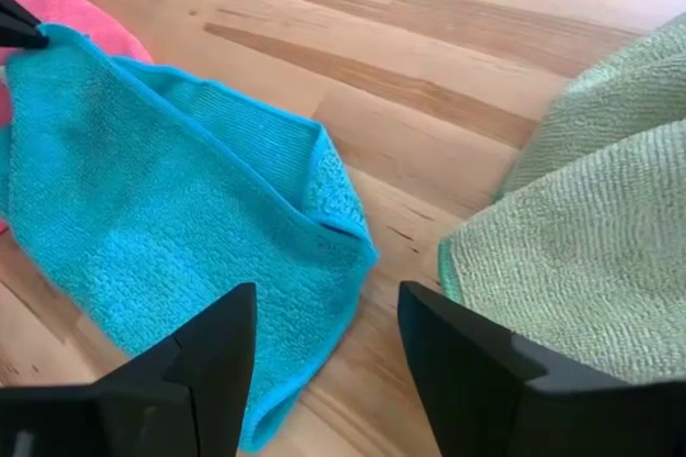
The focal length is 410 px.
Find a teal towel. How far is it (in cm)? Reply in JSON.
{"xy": [167, 190], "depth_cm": 25.8}
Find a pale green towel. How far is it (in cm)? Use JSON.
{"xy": [567, 261], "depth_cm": 14.5}
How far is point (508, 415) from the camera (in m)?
0.061
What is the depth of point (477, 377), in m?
0.069
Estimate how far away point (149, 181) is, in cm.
26.3
